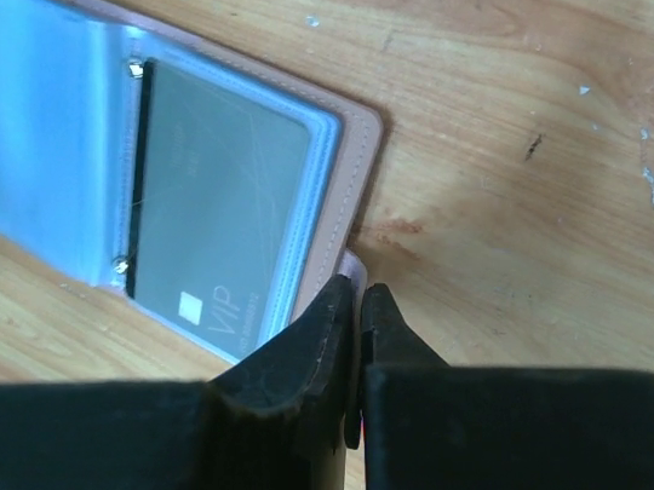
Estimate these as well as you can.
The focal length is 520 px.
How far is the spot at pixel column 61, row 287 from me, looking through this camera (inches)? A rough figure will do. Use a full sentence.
The z-distance from the camera to the spot at pixel column 61, row 287 is 9 in.
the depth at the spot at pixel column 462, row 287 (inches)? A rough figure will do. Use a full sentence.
Seen from the camera, the spot at pixel column 462, row 287 lies at a depth of 6 in.
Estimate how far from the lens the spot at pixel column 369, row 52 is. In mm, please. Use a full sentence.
Seen from the camera, the spot at pixel column 369, row 52 lies at a depth of 129 mm.
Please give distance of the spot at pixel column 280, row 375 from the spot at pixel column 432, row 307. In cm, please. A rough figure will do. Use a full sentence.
Between the spot at pixel column 280, row 375 and the spot at pixel column 432, row 307, the distance is 8 cm.
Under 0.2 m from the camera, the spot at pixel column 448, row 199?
yep
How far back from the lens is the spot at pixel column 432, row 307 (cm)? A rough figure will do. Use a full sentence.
The spot at pixel column 432, row 307 sits 15 cm from the camera.
